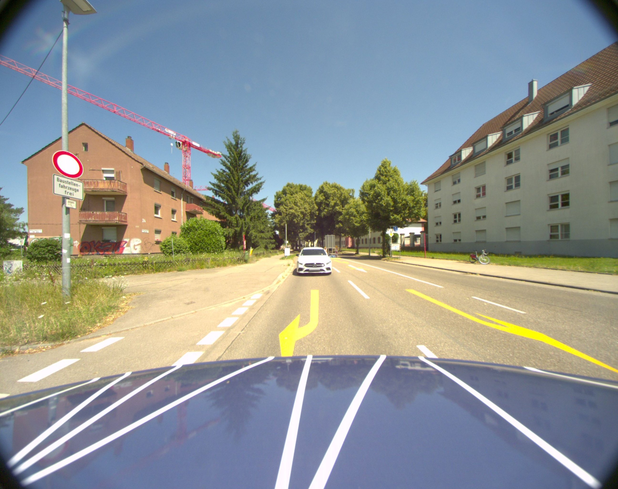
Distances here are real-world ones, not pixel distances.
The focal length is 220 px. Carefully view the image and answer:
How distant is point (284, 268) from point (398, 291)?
8.60m

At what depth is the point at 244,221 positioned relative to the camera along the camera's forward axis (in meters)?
26.8

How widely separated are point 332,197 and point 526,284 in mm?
43541

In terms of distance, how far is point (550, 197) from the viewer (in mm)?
19347

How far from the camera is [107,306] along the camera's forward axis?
568 centimetres

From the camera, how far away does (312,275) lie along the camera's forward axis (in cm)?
1177

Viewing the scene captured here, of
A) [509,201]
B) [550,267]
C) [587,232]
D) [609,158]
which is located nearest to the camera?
[550,267]

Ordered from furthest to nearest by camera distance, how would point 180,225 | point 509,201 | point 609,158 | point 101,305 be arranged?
1. point 180,225
2. point 509,201
3. point 609,158
4. point 101,305

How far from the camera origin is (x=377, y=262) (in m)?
21.7

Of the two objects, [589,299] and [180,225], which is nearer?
[589,299]

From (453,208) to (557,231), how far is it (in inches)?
483

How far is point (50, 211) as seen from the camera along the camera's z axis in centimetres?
1938

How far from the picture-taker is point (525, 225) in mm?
21415

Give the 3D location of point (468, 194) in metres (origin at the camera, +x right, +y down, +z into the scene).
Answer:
(20.49, -6.77, 28.16)

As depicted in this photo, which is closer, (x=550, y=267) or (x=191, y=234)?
(x=550, y=267)

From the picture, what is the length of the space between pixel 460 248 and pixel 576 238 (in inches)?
472

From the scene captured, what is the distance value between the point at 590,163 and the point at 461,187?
41.5 ft

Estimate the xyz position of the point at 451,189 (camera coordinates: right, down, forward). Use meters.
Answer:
(20.22, -8.23, 31.02)

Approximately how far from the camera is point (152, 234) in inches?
896

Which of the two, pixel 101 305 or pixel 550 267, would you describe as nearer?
pixel 101 305

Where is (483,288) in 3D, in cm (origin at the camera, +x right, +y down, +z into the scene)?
(679, 161, 850)

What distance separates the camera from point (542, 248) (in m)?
20.0

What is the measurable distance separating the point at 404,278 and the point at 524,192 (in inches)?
822
